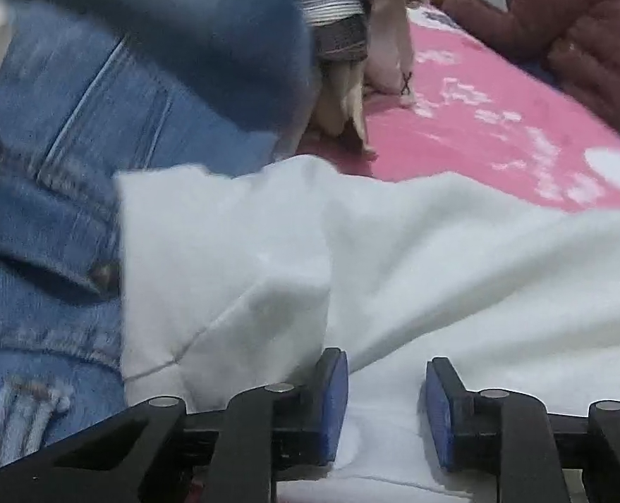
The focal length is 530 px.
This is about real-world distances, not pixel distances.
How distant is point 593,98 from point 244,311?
1.184 m

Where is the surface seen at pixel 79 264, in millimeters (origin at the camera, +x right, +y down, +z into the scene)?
(-63, 4, 134)

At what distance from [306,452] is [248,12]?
16.8cm

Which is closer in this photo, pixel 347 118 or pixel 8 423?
pixel 8 423

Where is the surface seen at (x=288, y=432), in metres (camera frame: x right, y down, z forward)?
(-0.004, 0.032, 0.090)

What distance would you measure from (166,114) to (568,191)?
248mm

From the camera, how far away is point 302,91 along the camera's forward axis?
0.232 metres

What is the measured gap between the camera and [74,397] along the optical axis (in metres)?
0.110

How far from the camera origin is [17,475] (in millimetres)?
67

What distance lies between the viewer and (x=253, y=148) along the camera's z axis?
0.711 feet

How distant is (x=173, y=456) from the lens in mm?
84

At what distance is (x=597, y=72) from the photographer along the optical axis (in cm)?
101.3

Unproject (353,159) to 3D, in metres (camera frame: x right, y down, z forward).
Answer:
(0.022, -0.048, 0.275)

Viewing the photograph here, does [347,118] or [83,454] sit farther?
[347,118]

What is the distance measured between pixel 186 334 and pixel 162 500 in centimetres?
4.5

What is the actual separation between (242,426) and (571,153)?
371 millimetres

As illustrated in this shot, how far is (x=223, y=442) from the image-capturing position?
8.2cm

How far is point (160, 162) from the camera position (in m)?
0.179

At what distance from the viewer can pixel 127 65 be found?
0.585 feet

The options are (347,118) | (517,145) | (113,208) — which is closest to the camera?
(113,208)

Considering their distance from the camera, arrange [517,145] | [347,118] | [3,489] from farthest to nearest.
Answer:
[517,145], [347,118], [3,489]

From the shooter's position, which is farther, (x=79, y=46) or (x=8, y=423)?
(x=79, y=46)

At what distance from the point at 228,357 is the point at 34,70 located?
0.113m
